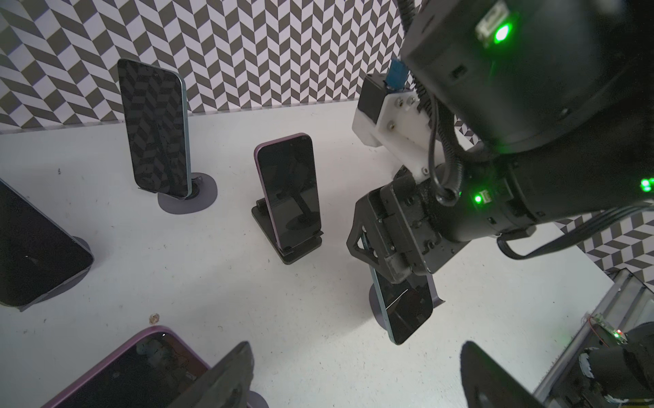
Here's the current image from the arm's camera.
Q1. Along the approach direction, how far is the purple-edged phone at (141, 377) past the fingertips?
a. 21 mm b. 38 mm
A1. a.

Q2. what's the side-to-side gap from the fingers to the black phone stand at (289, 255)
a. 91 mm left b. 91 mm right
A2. a.

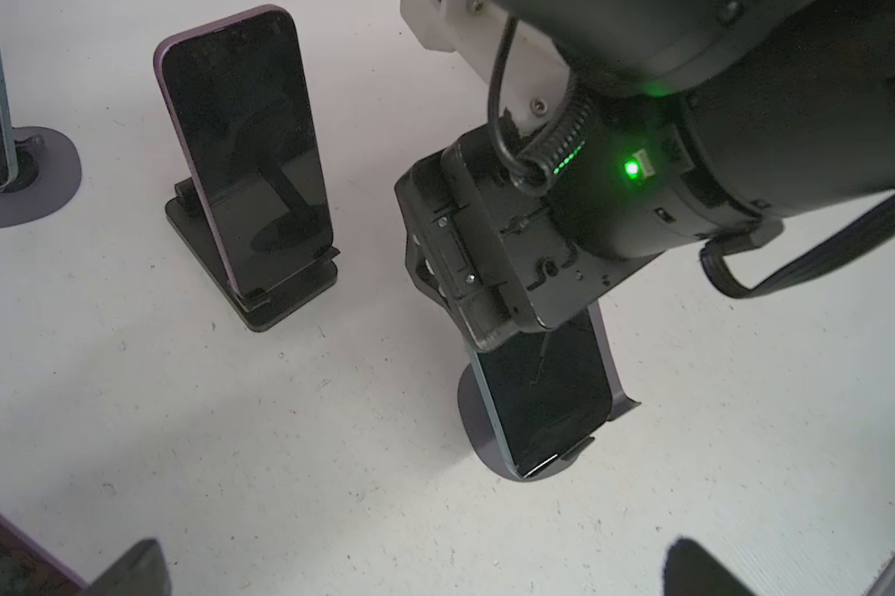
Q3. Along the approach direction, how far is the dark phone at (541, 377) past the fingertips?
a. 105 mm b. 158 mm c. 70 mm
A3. b.

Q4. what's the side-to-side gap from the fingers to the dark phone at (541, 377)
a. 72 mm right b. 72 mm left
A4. a.

